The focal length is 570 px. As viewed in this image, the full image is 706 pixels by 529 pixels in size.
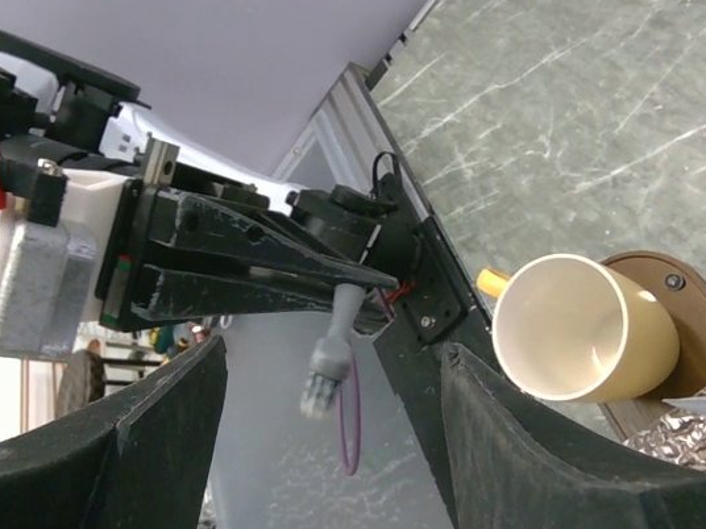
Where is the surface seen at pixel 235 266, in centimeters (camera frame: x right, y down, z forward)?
(-5.1, 0.1, 24.8)

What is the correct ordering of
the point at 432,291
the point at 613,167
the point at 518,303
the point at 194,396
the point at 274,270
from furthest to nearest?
the point at 432,291, the point at 613,167, the point at 518,303, the point at 274,270, the point at 194,396

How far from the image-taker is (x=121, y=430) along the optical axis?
8.4 centimetres

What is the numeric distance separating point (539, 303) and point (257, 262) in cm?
18.8

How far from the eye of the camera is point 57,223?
17.5 cm

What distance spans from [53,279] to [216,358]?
0.072m

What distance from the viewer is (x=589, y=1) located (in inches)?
19.46

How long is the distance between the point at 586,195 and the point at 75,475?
1.493 feet

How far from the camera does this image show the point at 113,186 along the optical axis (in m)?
0.215

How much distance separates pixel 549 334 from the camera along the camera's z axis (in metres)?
0.362

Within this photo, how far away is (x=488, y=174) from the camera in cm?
54.1

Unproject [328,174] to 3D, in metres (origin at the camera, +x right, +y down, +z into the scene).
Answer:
(-0.031, -0.115, 0.736)

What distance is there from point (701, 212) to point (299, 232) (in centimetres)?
28.1

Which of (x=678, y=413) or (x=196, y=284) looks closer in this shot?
(x=196, y=284)

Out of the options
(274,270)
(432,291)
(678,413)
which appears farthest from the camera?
(432,291)

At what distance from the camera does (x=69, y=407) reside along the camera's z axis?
1.869 metres

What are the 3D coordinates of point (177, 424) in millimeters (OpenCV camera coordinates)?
(-32, 29, 104)

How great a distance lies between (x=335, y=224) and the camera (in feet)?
1.585

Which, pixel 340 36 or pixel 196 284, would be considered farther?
pixel 340 36

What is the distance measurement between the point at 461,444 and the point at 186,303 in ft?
0.509

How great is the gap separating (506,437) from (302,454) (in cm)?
61.2

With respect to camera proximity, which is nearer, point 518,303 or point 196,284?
point 196,284

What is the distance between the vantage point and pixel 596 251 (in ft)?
1.449
